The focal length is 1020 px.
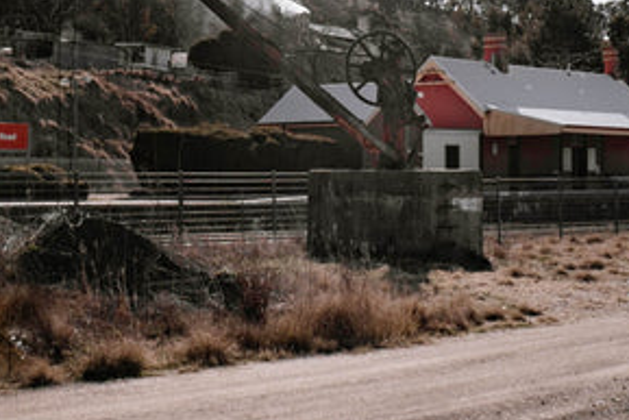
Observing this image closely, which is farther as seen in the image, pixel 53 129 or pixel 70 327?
pixel 53 129

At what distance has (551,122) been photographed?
138 ft

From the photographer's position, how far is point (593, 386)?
913cm

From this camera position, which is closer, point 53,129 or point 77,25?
point 53,129

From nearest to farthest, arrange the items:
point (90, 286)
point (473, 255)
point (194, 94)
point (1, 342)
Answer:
1. point (1, 342)
2. point (90, 286)
3. point (473, 255)
4. point (194, 94)

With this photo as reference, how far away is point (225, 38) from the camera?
6669 cm

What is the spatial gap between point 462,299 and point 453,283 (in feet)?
7.45

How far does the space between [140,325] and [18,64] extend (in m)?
49.0

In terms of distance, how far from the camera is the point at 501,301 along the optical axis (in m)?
15.5

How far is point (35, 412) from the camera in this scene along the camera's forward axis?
8.42 metres

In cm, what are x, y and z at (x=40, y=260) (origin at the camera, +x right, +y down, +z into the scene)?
(-344, 62, 1284)

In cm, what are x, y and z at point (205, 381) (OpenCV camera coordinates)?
(-104, 164, 980)

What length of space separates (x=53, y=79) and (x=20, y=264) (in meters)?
43.4

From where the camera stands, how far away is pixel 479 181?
793 inches

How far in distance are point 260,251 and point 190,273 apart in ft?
12.3

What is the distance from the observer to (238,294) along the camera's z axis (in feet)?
43.4

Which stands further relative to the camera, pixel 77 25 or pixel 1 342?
pixel 77 25

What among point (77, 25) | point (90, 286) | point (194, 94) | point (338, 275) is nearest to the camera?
point (90, 286)

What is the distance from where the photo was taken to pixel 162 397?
905 cm

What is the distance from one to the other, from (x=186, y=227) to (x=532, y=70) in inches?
1276

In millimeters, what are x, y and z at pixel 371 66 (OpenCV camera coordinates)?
(1297, -3293, 23128)

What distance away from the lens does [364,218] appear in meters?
19.6

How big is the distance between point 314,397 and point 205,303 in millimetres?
4368
